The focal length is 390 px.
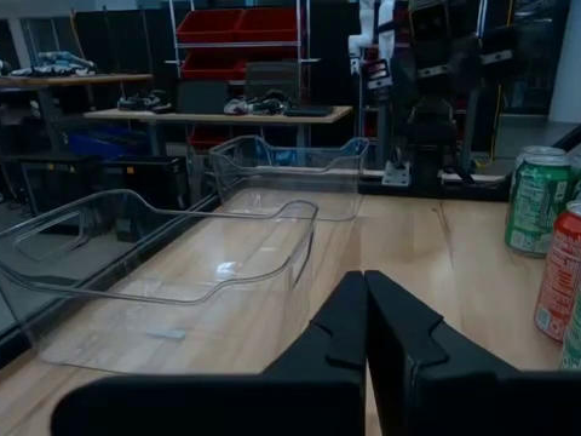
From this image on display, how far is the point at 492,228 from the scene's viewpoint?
583 mm

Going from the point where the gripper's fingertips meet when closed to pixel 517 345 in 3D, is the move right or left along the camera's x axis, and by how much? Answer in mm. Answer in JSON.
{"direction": "right", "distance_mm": 186}

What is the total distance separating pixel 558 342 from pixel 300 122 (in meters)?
2.477

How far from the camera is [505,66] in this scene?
43.8 centimetres

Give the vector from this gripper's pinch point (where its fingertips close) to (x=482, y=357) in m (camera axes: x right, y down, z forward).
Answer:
(0.010, 0.001, -0.050)

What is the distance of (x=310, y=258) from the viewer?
0.511 m

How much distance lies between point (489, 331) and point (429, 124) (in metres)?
0.419

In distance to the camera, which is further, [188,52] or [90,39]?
[90,39]

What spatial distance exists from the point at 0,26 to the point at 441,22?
5.442m

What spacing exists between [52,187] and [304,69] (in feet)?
7.404

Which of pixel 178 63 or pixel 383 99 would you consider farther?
pixel 178 63

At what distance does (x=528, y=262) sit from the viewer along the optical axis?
474 mm

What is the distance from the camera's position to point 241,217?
666 millimetres

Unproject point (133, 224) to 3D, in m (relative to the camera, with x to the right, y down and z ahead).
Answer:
(-0.192, 0.008, 0.501)

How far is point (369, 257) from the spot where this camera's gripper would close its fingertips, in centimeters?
41.3

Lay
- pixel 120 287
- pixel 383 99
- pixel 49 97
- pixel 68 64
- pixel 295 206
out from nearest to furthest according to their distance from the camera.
pixel 120 287 < pixel 383 99 < pixel 295 206 < pixel 49 97 < pixel 68 64

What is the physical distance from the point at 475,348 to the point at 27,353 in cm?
42.1

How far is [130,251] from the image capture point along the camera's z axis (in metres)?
0.501

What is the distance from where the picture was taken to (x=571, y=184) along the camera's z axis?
458mm

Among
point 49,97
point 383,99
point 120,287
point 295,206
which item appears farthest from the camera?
point 49,97

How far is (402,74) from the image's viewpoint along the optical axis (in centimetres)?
47.6

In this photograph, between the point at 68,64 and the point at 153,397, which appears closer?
the point at 153,397

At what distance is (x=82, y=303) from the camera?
0.437 meters

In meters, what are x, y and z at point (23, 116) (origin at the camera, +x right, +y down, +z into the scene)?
(-2.361, -0.898, 3.676)

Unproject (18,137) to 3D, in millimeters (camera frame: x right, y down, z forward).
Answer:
(-2400, -714, 3672)

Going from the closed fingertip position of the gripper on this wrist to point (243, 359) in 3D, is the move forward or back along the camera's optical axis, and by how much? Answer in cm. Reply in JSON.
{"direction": "forward", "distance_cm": 23.7}

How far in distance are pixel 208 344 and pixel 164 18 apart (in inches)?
172.03
